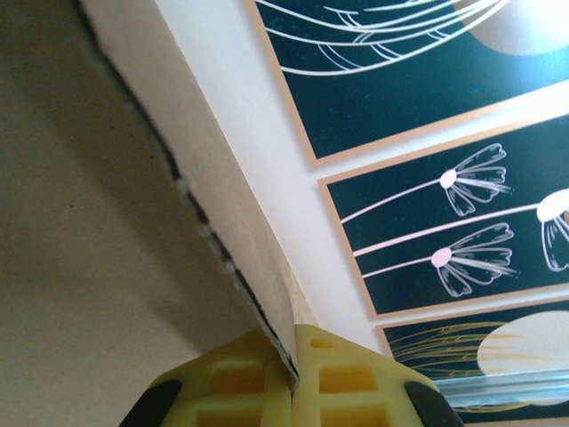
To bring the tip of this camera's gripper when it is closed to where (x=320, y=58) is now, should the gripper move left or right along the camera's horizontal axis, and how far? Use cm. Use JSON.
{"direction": "right", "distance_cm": 4.4}

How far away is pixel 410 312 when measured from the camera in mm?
661

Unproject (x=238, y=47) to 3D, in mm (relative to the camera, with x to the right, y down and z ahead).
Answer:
(-53, -201, 420)

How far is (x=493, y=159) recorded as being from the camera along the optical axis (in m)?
0.468

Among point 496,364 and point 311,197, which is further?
point 496,364

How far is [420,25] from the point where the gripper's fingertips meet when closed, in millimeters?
412

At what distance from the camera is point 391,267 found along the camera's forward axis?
60.0 centimetres

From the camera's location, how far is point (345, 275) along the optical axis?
0.621 meters

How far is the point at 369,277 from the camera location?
61.9 centimetres

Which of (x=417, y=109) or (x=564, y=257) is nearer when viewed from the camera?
(x=417, y=109)

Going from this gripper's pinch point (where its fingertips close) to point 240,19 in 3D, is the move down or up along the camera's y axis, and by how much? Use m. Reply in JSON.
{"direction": "up", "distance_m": 0.260}

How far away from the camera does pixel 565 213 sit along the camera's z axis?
1.648 feet

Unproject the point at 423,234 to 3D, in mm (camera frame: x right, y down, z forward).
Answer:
(222, 30, 553)

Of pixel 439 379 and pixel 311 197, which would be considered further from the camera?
pixel 439 379

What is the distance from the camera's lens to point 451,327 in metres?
0.674

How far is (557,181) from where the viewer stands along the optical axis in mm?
476

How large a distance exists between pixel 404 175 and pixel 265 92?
8.85 inches

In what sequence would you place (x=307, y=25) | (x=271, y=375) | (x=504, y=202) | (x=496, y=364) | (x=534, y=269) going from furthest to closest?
1. (x=496, y=364)
2. (x=534, y=269)
3. (x=504, y=202)
4. (x=307, y=25)
5. (x=271, y=375)

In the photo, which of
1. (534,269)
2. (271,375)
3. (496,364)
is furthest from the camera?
(496,364)

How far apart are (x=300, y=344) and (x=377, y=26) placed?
1.346 feet

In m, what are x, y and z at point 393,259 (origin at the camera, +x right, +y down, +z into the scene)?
(0.185, 0.073, 0.589)

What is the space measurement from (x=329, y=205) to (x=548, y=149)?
0.968ft

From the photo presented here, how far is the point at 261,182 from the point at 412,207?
0.230m

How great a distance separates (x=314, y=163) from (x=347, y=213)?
3.97 inches

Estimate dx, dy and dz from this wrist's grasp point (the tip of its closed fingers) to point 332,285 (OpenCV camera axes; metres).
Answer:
(0.088, 0.092, 0.545)

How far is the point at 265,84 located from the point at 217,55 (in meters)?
0.067

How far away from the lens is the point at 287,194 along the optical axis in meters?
0.534
